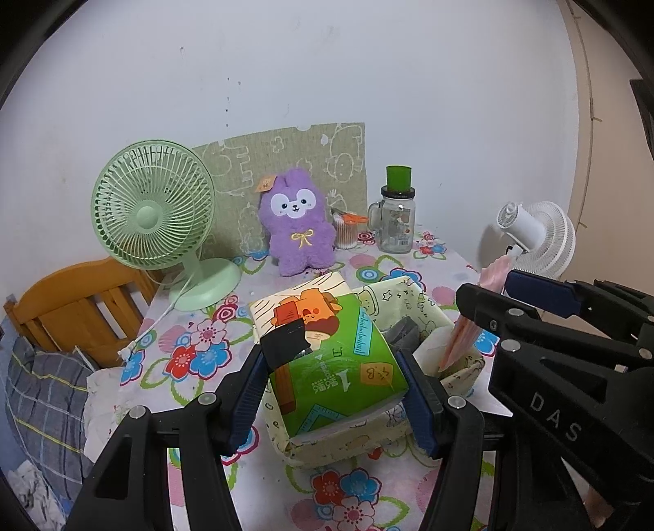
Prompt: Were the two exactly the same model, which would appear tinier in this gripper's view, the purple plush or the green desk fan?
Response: the purple plush

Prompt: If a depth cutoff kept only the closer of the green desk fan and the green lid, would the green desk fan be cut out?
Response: no

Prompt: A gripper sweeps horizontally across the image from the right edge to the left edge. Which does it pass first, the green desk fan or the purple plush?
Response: the purple plush

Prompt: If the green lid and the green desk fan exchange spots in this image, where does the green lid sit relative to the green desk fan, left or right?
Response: left

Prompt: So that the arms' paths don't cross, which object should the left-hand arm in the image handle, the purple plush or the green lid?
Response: the purple plush

